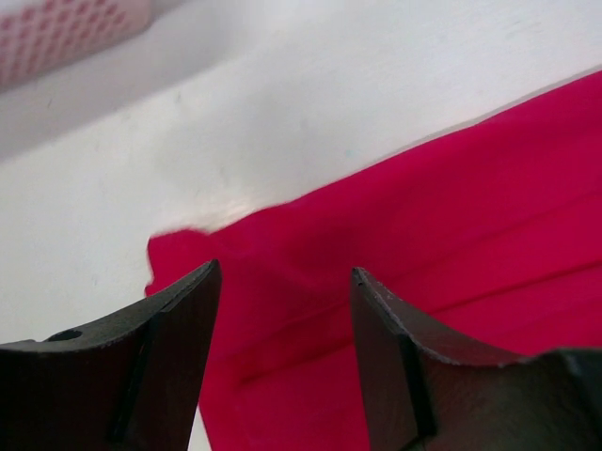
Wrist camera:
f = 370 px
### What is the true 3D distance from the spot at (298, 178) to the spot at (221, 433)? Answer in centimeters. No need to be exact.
Roughly 18cm.

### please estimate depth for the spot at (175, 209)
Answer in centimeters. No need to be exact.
Roughly 25cm from the viewpoint.

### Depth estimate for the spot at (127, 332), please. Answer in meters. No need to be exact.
Roughly 0.08m from the viewpoint.

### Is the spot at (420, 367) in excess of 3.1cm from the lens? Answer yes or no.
Yes

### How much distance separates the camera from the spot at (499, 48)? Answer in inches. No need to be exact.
Roughly 10in.

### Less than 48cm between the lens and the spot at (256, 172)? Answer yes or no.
Yes

